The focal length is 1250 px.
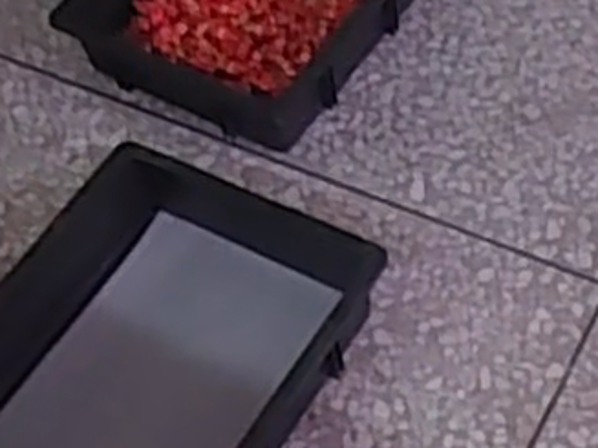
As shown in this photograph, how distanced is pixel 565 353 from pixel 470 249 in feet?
0.481

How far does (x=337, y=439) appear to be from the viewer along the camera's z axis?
113.3cm

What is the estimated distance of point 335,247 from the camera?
1.202 metres

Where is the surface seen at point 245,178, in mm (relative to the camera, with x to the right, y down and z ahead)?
(-54, -47, 1303)

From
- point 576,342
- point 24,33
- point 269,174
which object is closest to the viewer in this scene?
point 576,342

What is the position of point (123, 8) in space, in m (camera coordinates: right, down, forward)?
(-0.193, -0.239, 1.410)

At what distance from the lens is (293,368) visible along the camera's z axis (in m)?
1.196

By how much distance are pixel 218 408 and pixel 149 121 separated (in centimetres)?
35.0

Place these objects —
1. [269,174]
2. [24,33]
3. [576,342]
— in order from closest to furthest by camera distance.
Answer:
1. [576,342]
2. [269,174]
3. [24,33]

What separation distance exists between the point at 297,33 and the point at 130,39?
18.4cm

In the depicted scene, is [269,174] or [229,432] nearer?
[229,432]

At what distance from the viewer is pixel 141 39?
4.560ft

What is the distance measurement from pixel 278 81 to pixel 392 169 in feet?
0.570

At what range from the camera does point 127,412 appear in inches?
47.21

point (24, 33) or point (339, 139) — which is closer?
point (339, 139)

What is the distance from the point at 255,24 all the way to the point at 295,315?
347mm

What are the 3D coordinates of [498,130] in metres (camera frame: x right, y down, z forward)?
(0.210, -0.098, 1.307)

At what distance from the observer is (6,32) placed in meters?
1.513

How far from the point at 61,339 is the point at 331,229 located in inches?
10.91

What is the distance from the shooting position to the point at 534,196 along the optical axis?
125.6 centimetres

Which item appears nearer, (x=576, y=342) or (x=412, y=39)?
(x=576, y=342)

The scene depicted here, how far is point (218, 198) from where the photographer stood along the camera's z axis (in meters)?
1.248

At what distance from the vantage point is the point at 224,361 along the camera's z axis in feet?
3.978
